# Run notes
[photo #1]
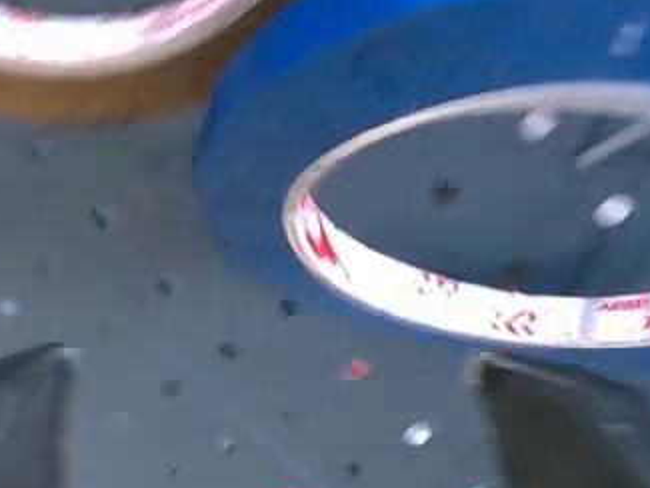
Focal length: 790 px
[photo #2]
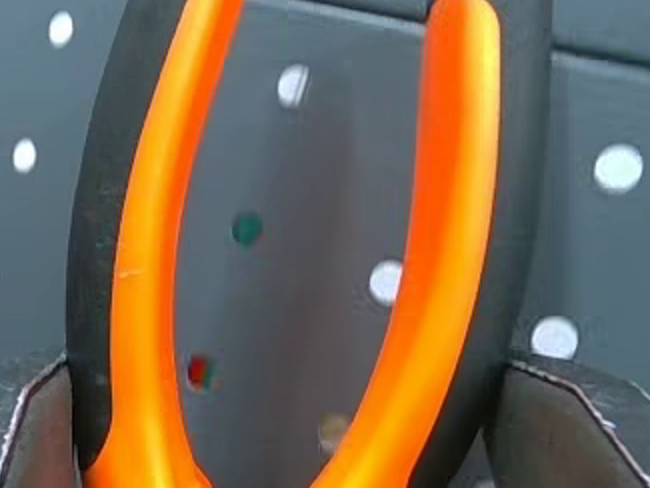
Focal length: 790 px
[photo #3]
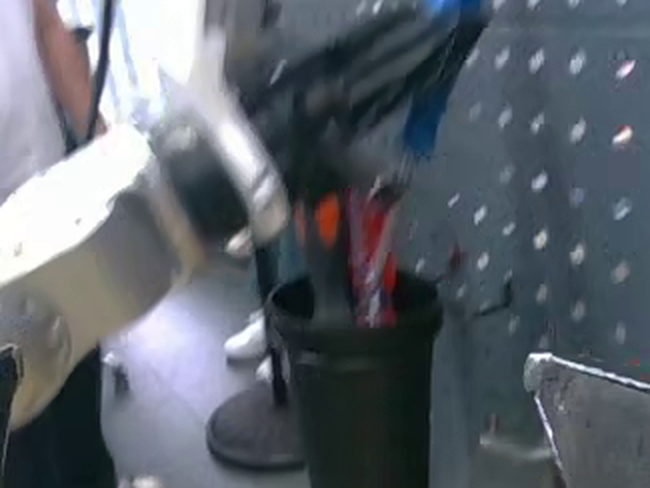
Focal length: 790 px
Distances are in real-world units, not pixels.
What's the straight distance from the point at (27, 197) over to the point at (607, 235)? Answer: 0.221 m.
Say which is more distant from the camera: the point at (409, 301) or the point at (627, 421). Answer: The point at (409, 301).
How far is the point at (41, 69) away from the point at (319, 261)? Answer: 0.919 m.
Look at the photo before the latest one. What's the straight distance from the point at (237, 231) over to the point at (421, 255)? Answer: 0.049 m.
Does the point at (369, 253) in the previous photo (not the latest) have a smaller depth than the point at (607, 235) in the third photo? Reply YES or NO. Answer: YES.
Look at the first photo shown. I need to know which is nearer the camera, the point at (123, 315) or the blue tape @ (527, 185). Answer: The blue tape @ (527, 185).
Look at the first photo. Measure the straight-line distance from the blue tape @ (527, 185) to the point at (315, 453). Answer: 0.102 m.
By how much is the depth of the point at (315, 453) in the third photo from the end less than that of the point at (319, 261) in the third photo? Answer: 0.126 m.
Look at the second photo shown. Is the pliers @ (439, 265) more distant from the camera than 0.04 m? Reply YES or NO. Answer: YES.
